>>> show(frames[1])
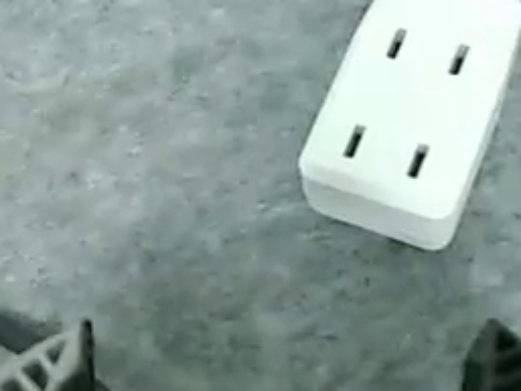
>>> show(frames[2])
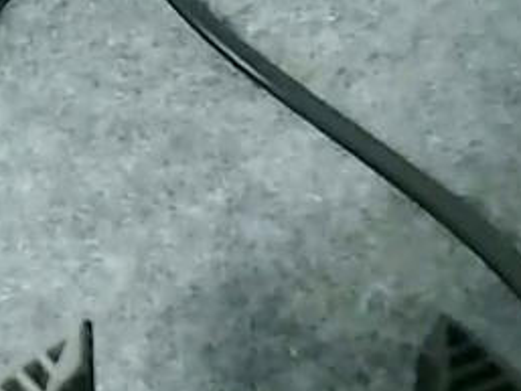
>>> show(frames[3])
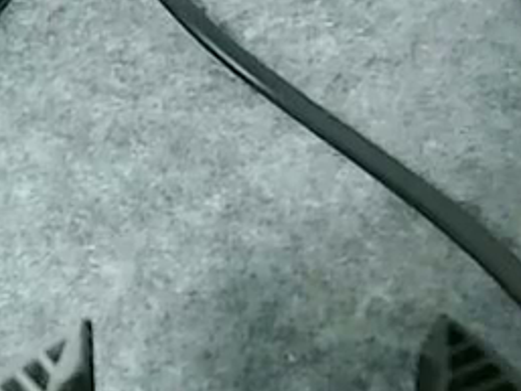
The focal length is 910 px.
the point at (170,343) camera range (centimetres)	16.0
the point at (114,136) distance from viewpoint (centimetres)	17.7
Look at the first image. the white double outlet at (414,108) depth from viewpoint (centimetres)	15.4
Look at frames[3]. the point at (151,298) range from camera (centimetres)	16.4
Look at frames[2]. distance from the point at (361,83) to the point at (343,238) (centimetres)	3.0
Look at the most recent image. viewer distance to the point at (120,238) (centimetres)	16.9
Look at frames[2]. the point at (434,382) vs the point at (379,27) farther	point at (379,27)
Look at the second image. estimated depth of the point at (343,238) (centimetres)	16.1
